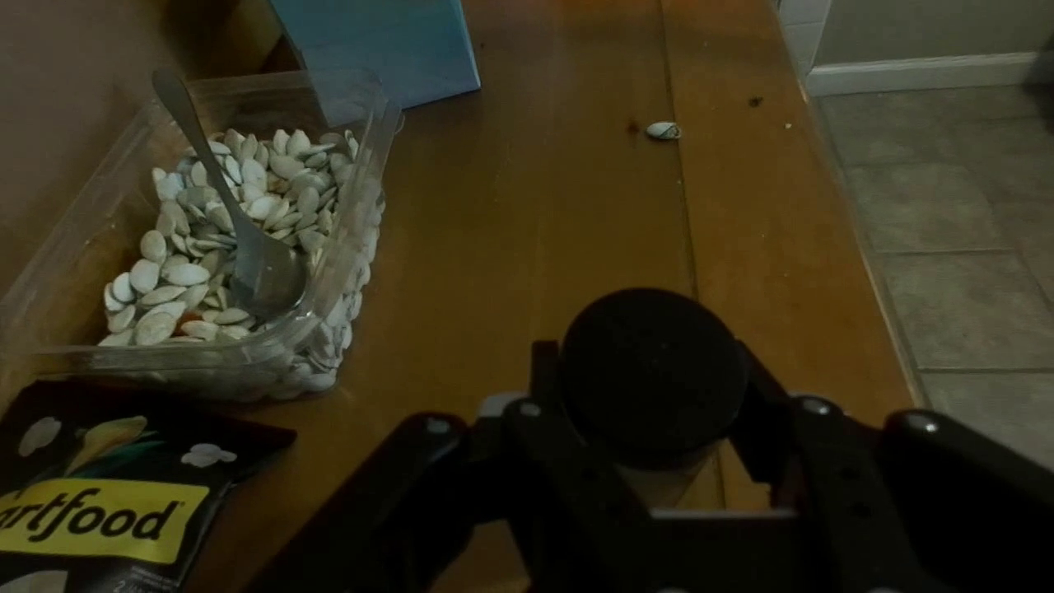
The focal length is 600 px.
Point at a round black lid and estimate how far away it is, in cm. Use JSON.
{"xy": [654, 370], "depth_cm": 13.5}
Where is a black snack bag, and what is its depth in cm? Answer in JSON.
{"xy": [99, 495], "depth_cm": 21.5}
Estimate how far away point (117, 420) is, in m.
0.249
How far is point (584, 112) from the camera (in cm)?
38.9
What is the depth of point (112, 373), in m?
0.228
